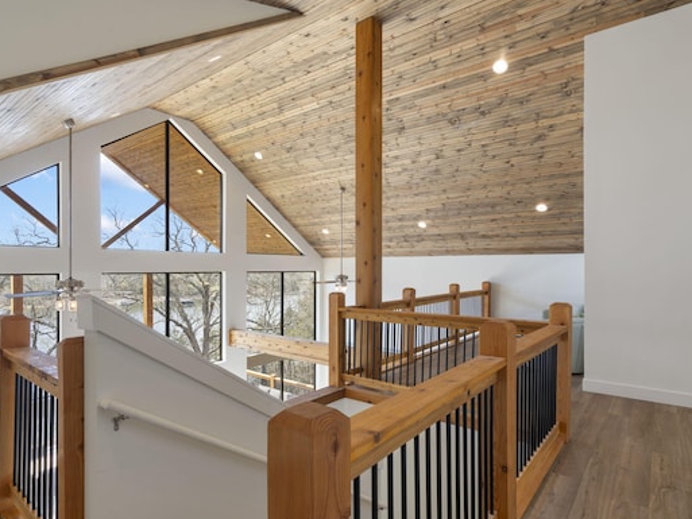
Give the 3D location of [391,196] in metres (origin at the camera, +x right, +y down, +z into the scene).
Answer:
(0.82, -1.15, 7.61)

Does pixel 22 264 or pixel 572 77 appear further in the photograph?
pixel 22 264

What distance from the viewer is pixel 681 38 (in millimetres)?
3862

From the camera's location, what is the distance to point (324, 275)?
10652 mm

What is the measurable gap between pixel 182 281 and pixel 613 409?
7050mm

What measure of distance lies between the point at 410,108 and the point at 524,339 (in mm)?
4444

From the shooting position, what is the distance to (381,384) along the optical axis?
4209 mm

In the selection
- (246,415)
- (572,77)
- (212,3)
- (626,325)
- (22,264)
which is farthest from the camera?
(22,264)

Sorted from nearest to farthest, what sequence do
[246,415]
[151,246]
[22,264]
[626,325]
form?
1. [246,415]
2. [626,325]
3. [22,264]
4. [151,246]

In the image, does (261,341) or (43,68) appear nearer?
(43,68)

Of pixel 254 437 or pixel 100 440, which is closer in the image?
pixel 100 440

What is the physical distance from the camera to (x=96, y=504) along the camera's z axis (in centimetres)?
166

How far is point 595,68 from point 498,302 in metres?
4.62

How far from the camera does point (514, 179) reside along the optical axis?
6337 millimetres

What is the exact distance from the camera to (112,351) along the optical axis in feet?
5.56

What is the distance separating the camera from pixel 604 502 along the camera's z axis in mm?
2248

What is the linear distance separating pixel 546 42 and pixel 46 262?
24.1 ft

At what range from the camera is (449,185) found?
6877 millimetres

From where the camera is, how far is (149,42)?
2.90 m

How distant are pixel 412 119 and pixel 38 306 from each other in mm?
6289

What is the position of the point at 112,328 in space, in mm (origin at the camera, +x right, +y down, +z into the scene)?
(-961, 283, 1654)

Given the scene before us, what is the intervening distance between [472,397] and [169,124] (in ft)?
26.1

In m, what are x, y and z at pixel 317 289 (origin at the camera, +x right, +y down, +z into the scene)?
(-0.74, 0.76, 10.46)
